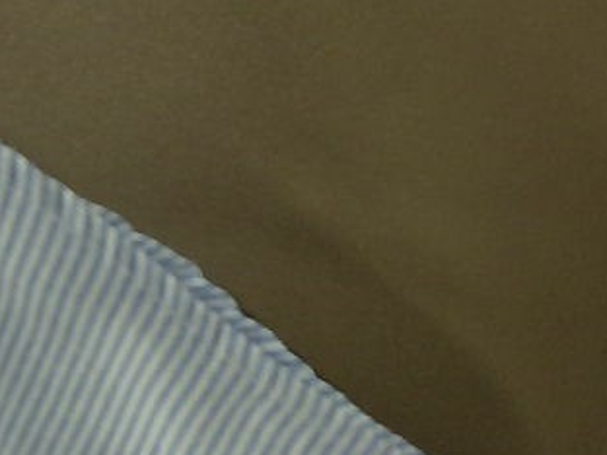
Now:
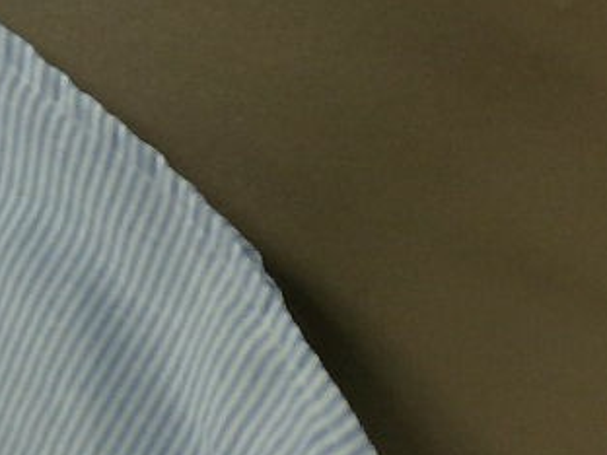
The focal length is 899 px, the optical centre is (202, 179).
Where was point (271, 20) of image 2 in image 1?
[207, 19]
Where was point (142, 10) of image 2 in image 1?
[52, 10]
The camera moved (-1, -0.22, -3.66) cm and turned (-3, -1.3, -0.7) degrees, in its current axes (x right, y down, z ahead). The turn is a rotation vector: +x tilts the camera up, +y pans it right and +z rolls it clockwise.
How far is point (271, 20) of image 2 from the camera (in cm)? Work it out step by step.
Same point in image 1: (207, 19)
Lens distortion: small
Corrected for the turn = (207, 19) rotated by (3, 1.3, 0.7) degrees = (230, -30)
Shift in y = -30 - 20 = -50 px
Pixels from centre = -30 - 179 = -209 px
Depth = (focal length × move down - pixels from centre × move ahead) / shift = (899 × (-0.22) - (-209) × (-3.66)) / (-50) = (-197.78 - 764.94) / (-50) = -962.72 / (-50) = 19.3 cm
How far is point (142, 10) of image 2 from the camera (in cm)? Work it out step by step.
Same point in image 1: (52, 10)
Lens distortion: small
Corrected for the turn = (52, 10) rotated by (3, 1.3, 0.7) degrees = (74, -40)
Shift in x = 74 - 142 = -68 px
Pixels from centre = 74 - 202 = -128 px
Depth = (focal length × move right - pixels from centre × move ahead) / shift = (899 × (-1) - (-128) × (-3.66)) / (-68) = (-899 - 468.48) / (-68) = -1367.48 / (-68) = 20.1 cm
